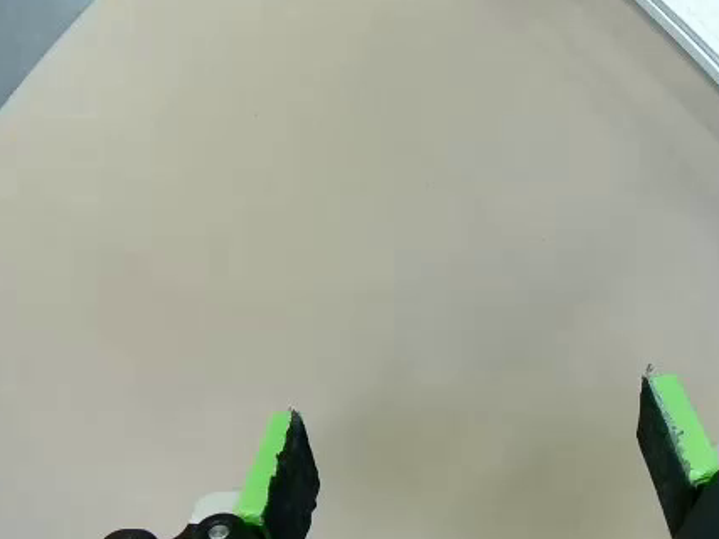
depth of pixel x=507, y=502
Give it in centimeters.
~23.5 cm
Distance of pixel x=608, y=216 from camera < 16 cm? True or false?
false
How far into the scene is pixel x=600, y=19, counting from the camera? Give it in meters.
~0.232 m
